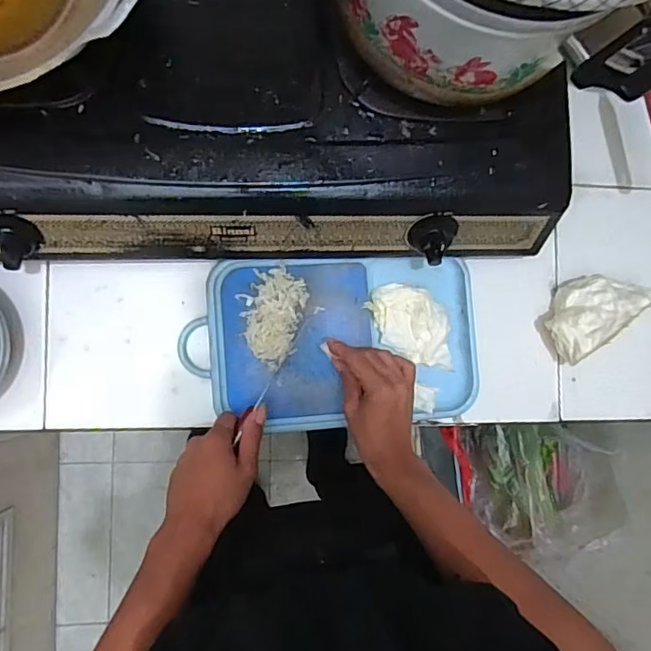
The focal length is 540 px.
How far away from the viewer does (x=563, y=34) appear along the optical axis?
407mm

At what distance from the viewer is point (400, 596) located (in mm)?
394

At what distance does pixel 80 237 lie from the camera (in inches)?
21.52

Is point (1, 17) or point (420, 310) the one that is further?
point (420, 310)

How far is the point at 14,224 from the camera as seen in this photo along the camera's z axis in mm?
528

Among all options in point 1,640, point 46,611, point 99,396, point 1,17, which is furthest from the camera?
point 46,611

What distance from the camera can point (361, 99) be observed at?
542 millimetres

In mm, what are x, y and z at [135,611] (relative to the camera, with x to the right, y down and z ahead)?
(-149, 225, 422)

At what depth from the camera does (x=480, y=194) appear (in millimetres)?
563

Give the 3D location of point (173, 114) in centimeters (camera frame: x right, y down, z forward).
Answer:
(-14.3, -19.8, 51.8)

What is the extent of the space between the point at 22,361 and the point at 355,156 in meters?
0.424

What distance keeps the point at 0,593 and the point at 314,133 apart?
41.61 inches

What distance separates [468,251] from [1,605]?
109.1 cm

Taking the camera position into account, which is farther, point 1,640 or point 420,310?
point 1,640

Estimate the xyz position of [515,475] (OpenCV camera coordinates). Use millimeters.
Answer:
(364, 287, 1024)

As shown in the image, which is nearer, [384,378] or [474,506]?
[384,378]

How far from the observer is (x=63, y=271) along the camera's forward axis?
24.14 inches

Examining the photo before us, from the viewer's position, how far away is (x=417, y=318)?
640 mm

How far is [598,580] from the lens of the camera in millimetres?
1029

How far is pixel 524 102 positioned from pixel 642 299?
0.266m

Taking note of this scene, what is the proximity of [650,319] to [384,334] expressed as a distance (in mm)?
381

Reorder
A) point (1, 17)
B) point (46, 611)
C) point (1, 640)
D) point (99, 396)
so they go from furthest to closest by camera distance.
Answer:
point (46, 611)
point (1, 640)
point (99, 396)
point (1, 17)

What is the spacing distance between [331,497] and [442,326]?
2.888 ft
